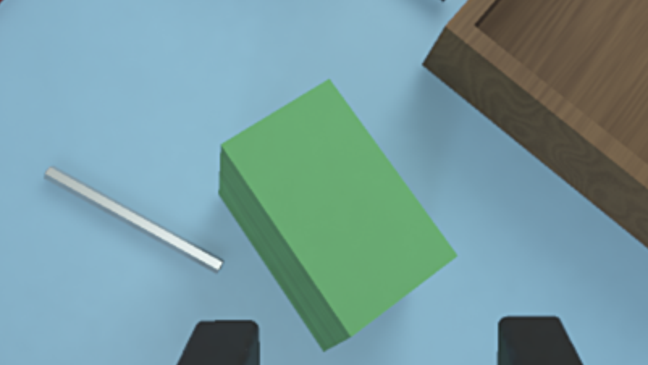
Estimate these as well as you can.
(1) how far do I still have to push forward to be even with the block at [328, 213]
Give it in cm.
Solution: 12cm
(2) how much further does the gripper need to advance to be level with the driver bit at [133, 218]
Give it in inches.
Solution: 6in
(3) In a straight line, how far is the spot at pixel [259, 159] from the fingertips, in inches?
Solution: 5in
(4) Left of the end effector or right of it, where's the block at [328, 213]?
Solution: Left
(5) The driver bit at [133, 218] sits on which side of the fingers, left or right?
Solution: Left
